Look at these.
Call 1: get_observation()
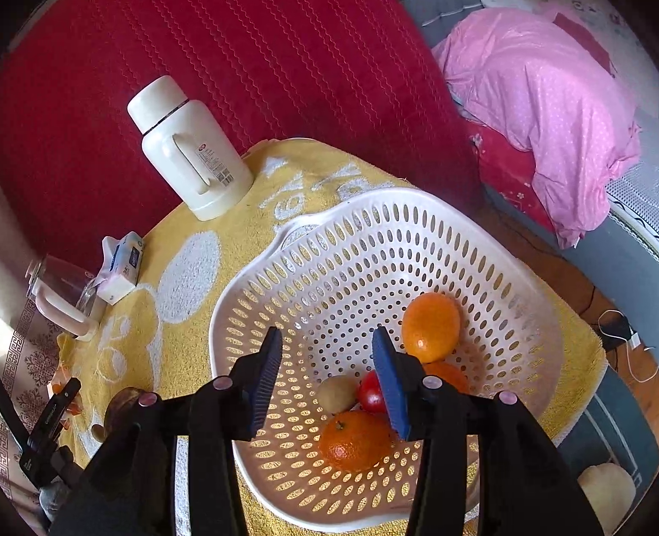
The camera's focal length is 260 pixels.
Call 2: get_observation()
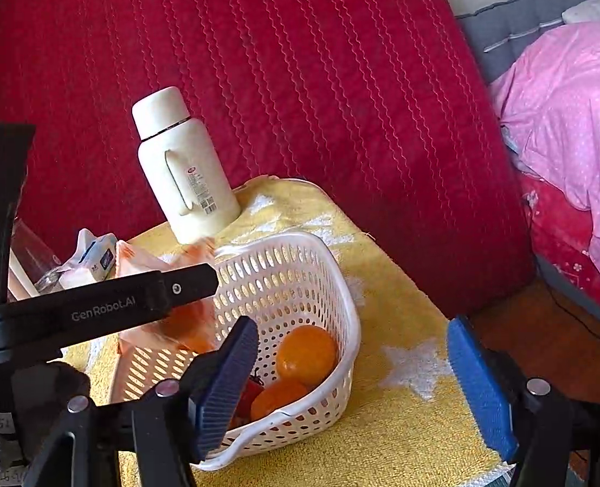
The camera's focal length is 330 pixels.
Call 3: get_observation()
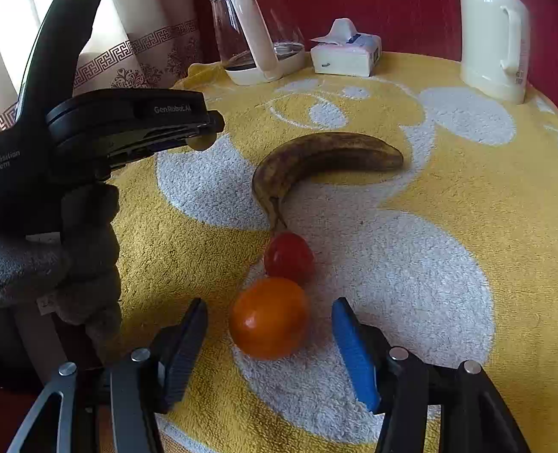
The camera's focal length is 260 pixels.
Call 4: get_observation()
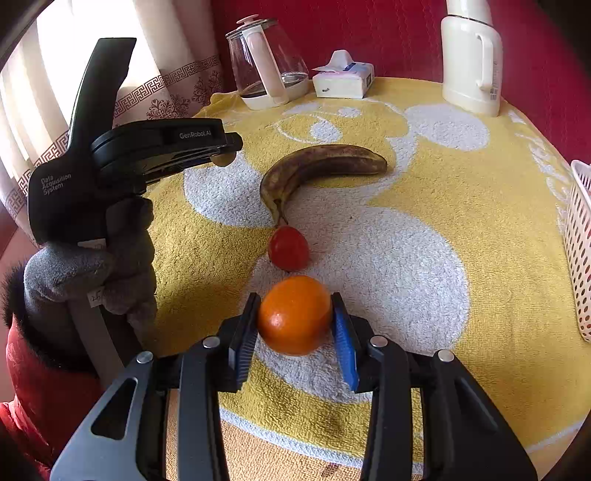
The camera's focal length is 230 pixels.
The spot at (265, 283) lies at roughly 15.4 cm from the camera.
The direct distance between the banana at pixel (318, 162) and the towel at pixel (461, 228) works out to 13.5 cm.
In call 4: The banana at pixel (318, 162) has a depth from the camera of 19.5 cm.
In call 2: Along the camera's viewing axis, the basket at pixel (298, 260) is 26.0 cm out.
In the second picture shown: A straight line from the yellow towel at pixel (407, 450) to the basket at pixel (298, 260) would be 15.9 cm long.
